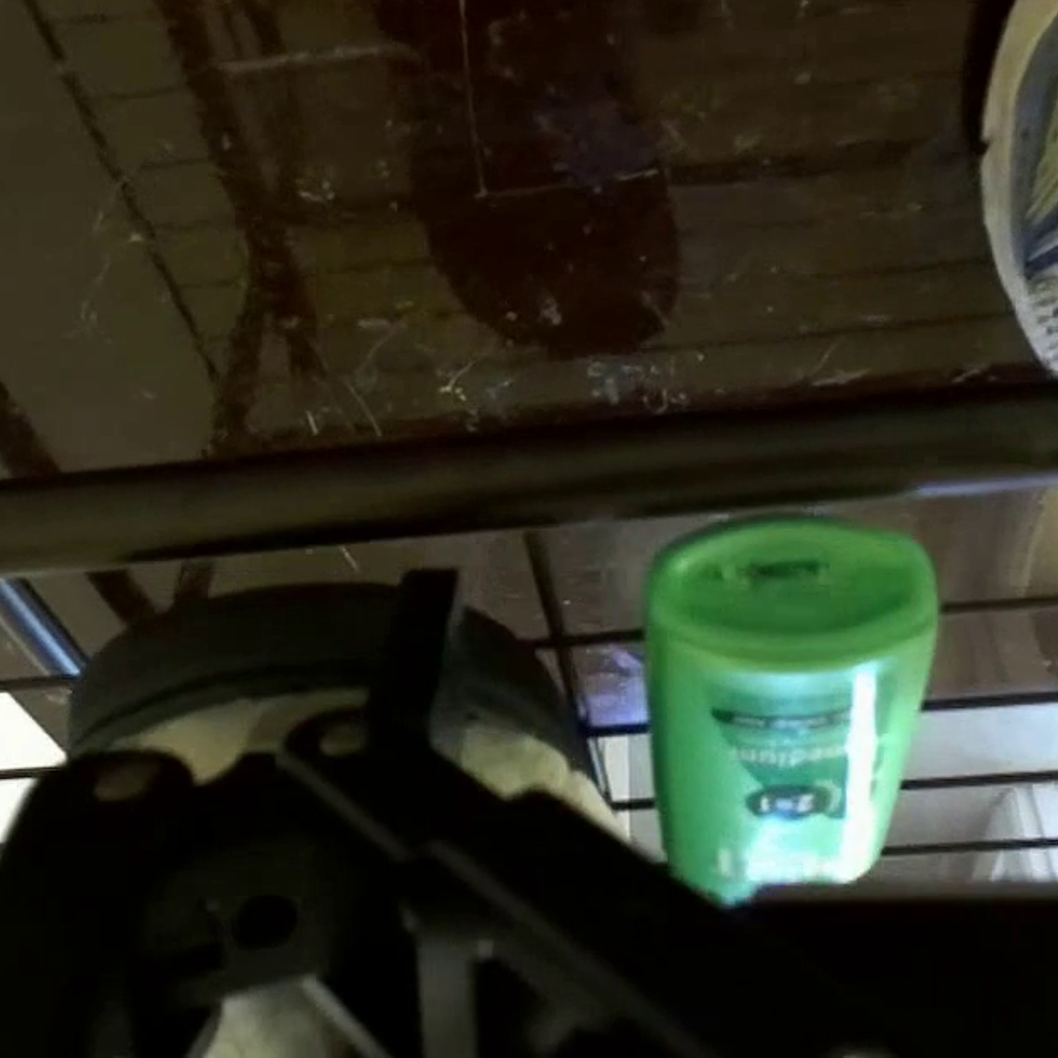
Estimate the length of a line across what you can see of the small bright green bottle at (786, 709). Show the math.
Actual size ≈ 4.2 cm
Endpoints: (649, 709), (920, 709)
Size in the image = 920 − 649 = 271 px
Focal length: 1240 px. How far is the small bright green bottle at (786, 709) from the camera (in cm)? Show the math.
Distance from the camera = focal length × actual size ÷ size in the image = 1240 × 4.2 ÷ 271 = 19.2 cm
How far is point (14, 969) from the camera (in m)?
0.085
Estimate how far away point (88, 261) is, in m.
0.333
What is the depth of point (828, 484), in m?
0.169
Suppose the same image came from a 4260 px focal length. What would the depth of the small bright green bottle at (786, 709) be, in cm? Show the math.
Distance from the camera = focal length × actual size ÷ size in the image = 4260 × 4.2 ÷ 271 = 66.0 cm
